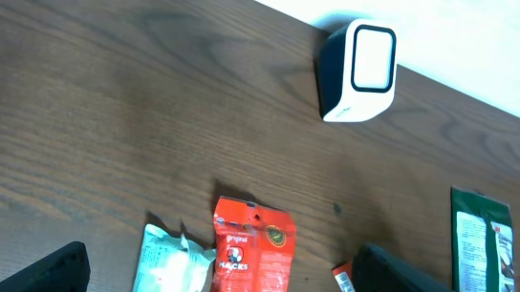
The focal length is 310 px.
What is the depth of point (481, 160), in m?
0.552
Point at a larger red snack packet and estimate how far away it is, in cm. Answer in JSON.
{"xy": [255, 227], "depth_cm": 35.4}
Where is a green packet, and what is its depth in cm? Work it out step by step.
Pixel: (174, 259)
Edges: (137, 272), (201, 286)
Span in the image = sqrt((201 - 137)^2 + (286 - 272)^2) = 66 px
True span: about 6.7 cm
Depth = focal length * true span / span in the image = 310 * 6.7 / 66 = 31.5 cm
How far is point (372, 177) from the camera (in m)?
0.463
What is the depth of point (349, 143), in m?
0.462
